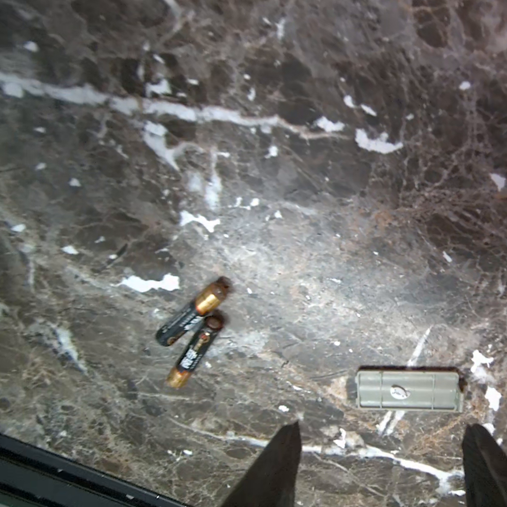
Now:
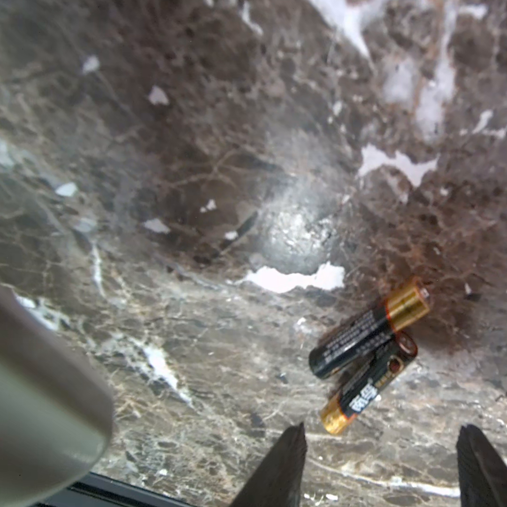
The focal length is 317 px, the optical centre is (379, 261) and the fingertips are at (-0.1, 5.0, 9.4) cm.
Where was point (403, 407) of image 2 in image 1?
[226, 372]
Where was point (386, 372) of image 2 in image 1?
[199, 339]
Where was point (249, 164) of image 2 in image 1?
[122, 218]
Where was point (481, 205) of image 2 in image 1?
[246, 243]
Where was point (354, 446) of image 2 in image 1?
[198, 405]
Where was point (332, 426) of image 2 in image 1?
[173, 382]
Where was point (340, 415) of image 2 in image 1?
[177, 373]
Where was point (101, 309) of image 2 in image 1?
[31, 302]
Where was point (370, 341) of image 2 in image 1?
[191, 321]
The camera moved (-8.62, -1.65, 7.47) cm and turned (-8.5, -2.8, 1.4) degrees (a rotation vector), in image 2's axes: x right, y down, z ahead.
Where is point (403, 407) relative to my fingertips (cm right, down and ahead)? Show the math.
Same point in image 1: (226, 372)
Lens distortion: small
With the camera's turn undone = (226, 372) rotated by (8.5, 2.8, -1.4) degrees = (252, 323)
Parallax in x = 252 - 403 = -151 px
Pixels from centre = 252 - 379 = -127 px
Depth = (focal length * move right - pixels from centre * move ahead) / parallax = (317 * (-8.62) - (-127) * 7.47) / (-151) = (-2732.54 - (-948.69)) / (-151) = -1783.85 / (-151) = 11.8 cm
Right of the camera: about 0.9 cm
Down from the camera: about 5.1 cm
Offset = (right, down, depth) - fingertips = (0.9, 5.1, 11.8) - (-0.1, 5.0, 9.4) = (1.0, 0.1, 2.4) cm
Between the fingers? no
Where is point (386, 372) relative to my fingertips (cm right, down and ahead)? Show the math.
Same point in image 1: (199, 339)
Lens distortion: small
With the camera's turn undone = (199, 339) rotated by (8.5, 2.8, -1.4) degrees = (224, 293)
Parallax in x = 224 - 386 = -162 px
Pixels from centre = 224 - 379 = -155 px
Depth = (focal length * move right - pixels from centre * move ahead) / parallax = (317 * (-8.62) - (-155) * 7.47) / (-162) = (-2732.54 - (-1157.85)) / (-162) = -1574.69 / (-162) = 9.7 cm
Right of the camera: about 0.2 cm
Down from the camera: about 3.2 cm
Offset = (right, down, depth) - fingertips = (0.2, 3.2, 9.7) - (-0.1, 5.0, 9.4) = (0.3, -1.8, 0.3) cm
Between the fingers? maybe
